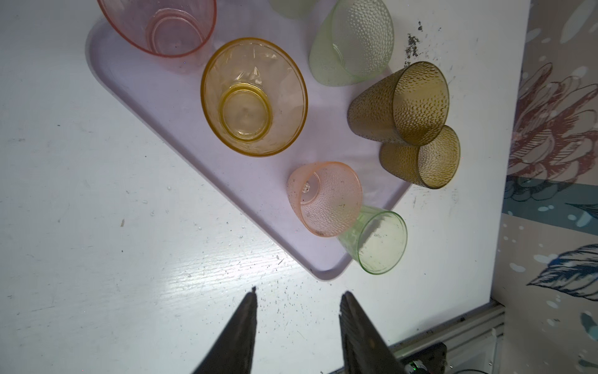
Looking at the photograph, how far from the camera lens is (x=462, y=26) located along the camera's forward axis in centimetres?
34.6

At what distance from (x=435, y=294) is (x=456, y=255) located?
8.4 centimetres

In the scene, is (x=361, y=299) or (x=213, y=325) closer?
(x=213, y=325)

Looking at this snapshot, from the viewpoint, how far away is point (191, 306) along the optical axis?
26.2cm

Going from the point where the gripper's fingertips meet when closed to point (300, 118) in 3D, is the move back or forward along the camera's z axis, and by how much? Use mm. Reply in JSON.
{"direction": "forward", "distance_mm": 89}

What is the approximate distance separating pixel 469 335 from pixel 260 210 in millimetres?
575

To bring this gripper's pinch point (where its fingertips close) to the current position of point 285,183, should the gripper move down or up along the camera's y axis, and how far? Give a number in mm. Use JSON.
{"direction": "up", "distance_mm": 49}

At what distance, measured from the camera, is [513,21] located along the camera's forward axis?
38.4 cm

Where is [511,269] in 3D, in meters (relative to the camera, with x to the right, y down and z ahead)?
(0.512, 0.195, 0.503)

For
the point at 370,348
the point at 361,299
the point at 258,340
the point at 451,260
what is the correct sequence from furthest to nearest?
the point at 451,260
the point at 361,299
the point at 258,340
the point at 370,348

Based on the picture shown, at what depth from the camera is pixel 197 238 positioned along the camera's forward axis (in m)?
0.253

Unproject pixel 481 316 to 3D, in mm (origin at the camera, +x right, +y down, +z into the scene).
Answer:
(435, 296, 496)

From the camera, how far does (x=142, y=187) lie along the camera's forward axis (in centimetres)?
22.6

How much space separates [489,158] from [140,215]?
591 mm

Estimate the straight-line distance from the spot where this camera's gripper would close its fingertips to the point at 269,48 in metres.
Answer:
0.167

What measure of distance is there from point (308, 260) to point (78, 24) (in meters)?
0.344

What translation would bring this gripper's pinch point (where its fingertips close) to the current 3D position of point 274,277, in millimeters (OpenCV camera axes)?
(-32, 74, 202)

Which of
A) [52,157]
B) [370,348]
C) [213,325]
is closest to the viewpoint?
[370,348]

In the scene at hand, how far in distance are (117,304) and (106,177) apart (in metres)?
0.134

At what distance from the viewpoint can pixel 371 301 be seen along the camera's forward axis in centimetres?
36.7

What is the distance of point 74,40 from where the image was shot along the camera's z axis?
0.628ft

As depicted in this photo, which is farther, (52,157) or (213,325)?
(213,325)

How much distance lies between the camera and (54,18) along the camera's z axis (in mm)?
185

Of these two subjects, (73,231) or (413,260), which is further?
(413,260)

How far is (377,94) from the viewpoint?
22.2 centimetres

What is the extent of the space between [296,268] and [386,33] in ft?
0.953

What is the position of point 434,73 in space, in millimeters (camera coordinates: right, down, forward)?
(141, -105, 217)
